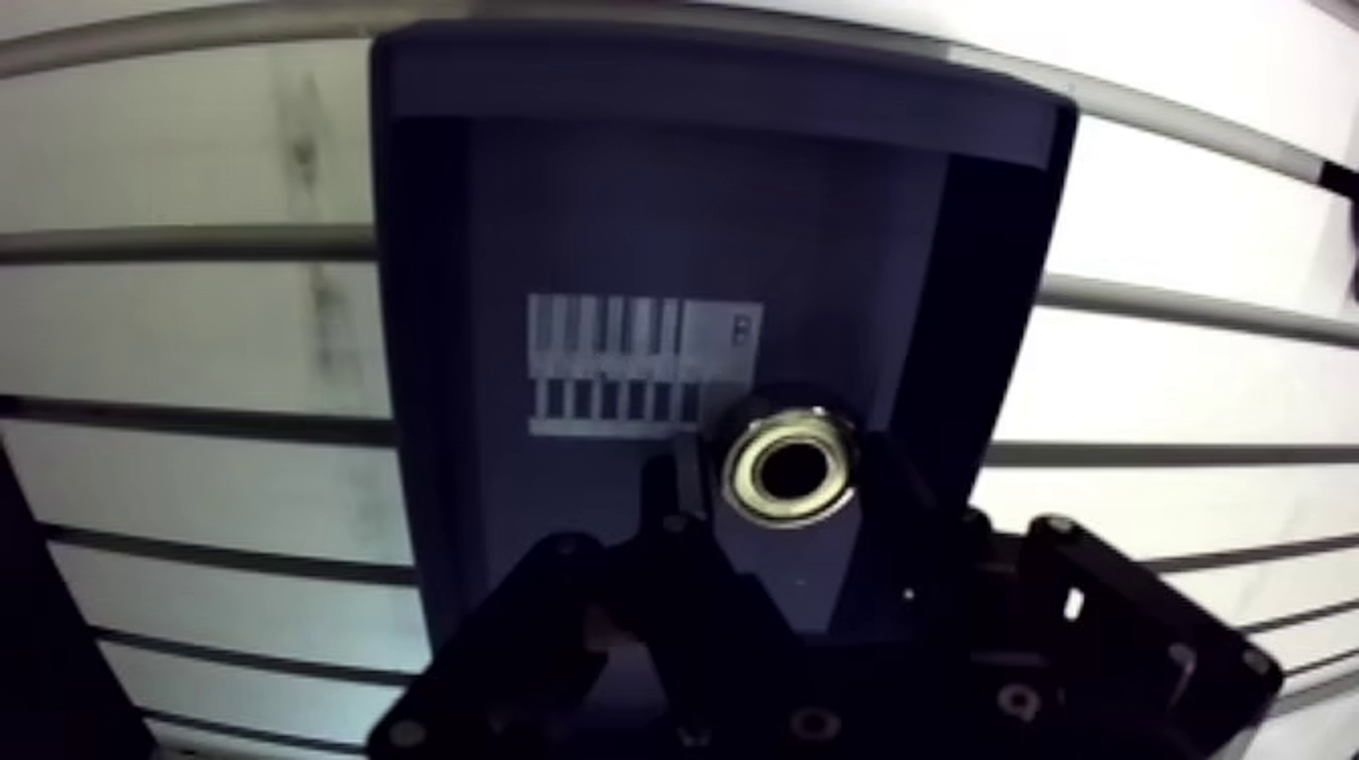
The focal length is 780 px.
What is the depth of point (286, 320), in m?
0.168
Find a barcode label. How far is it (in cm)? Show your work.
Location: (644, 364)
Opposite edges: (526, 364), (752, 372)
Size in pixels = sqrt((752 - 526)**2 + (372 - 364)**2) = 226 px
Actual size ~ 5.0 cm
Depth = focal length * actual size / size in pixels = 780 * 5.0 / 226 = 17.3 cm
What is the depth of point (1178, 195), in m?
0.162
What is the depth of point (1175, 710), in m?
0.091
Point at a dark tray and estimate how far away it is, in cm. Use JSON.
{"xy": [415, 304], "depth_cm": 13.9}
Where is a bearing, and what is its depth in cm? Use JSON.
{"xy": [793, 465], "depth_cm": 18.0}
